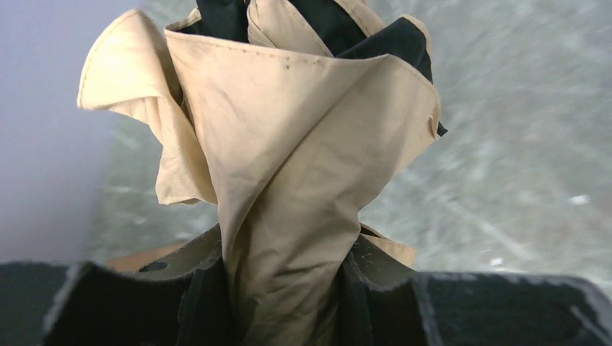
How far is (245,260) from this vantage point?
0.274 ft

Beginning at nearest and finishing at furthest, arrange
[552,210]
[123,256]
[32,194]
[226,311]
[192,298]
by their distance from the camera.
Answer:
[192,298]
[226,311]
[552,210]
[32,194]
[123,256]

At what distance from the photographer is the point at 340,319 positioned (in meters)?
0.087

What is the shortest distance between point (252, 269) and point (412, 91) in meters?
0.063

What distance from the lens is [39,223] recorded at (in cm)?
42.6

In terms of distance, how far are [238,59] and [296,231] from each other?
4.3 centimetres

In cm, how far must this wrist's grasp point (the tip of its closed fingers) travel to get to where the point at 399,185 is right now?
25.7

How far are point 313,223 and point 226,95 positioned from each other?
37 millimetres

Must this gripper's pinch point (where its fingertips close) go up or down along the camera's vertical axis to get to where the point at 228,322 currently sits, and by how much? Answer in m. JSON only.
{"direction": "down", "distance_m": 0.026}

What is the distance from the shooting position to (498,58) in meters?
0.354

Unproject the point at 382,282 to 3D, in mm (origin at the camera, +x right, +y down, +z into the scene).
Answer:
(16, 22, 64)

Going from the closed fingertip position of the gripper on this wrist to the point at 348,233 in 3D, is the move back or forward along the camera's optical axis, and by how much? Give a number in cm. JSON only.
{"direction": "back", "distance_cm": 6.5}

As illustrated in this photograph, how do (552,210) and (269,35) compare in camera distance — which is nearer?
(269,35)

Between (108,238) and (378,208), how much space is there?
1.383 ft

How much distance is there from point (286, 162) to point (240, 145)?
11 mm

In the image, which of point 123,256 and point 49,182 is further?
point 123,256

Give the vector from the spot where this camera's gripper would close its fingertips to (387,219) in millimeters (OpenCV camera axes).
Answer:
(106, 37, 230)

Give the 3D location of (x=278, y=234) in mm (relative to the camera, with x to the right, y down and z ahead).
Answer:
(-7, 15, 78)

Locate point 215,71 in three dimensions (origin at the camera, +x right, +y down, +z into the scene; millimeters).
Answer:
(-20, -24, 71)

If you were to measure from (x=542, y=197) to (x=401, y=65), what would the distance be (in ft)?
1.170

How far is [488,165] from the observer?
352 mm

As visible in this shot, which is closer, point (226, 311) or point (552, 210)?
point (226, 311)

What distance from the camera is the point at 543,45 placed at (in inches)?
13.46

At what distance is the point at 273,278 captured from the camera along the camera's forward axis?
0.271 feet

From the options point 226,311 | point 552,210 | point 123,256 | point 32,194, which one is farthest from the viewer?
point 123,256

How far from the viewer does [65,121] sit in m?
0.428

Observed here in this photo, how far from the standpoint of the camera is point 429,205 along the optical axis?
0.367 m
